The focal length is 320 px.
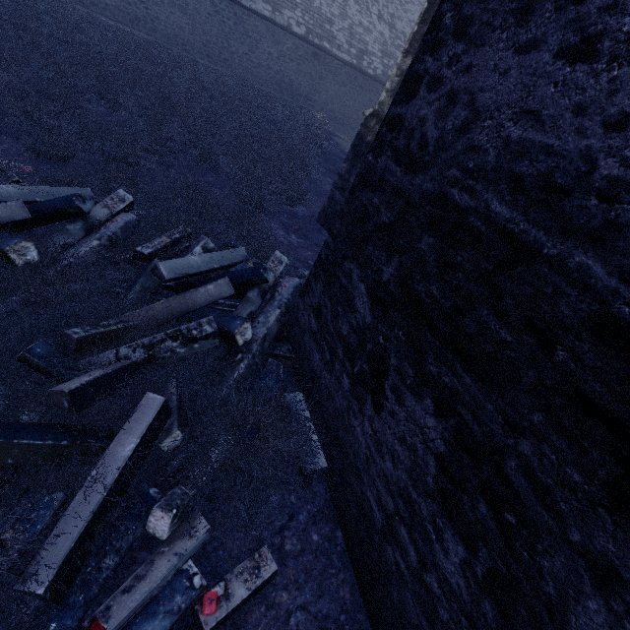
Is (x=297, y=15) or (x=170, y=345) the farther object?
(x=297, y=15)

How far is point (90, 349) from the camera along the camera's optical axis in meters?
2.40

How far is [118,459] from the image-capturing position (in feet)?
6.44

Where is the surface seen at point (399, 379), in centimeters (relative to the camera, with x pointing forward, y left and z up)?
(205, -55, -42)

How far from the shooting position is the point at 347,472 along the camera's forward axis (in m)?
2.50

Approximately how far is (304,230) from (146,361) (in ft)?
14.8

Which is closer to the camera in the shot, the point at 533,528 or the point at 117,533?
the point at 533,528

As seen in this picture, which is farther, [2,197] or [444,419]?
[2,197]

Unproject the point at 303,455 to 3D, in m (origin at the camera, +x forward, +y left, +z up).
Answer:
(2.50, 0.09, -1.11)

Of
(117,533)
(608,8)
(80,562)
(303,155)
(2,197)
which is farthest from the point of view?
(303,155)

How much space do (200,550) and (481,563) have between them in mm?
1720

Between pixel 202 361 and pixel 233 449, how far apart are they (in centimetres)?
85

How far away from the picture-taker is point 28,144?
4207 mm

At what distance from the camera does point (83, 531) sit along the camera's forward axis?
66.7 inches

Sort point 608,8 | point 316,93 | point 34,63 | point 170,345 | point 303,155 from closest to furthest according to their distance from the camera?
1. point 608,8
2. point 170,345
3. point 34,63
4. point 303,155
5. point 316,93

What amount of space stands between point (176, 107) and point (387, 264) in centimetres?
763

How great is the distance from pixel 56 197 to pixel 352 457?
4100 millimetres

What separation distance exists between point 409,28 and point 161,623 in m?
28.5

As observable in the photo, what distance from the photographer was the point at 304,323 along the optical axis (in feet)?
10.9

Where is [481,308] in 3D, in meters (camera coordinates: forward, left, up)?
(1.57, -0.83, 0.03)

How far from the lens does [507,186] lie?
1516 millimetres

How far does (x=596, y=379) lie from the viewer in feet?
3.81

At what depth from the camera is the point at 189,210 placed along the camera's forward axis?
4.52m
